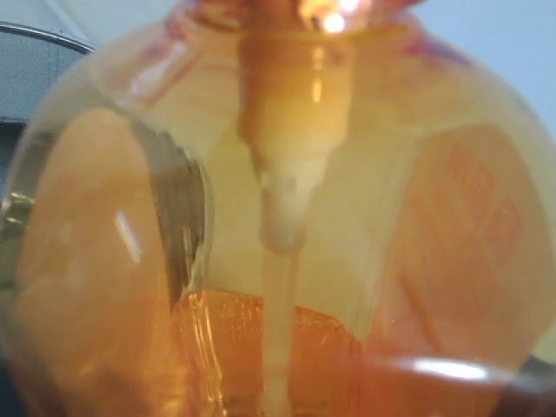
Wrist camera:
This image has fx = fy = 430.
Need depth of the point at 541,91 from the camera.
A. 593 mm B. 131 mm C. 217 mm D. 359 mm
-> D. 359 mm
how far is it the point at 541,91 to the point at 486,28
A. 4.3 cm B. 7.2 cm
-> B. 7.2 cm
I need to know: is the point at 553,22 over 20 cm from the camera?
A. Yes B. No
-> A. Yes
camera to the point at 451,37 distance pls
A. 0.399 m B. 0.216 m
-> A. 0.399 m
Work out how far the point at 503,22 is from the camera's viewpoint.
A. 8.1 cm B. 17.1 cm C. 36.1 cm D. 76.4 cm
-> C. 36.1 cm
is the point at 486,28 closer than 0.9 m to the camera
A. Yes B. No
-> A. Yes
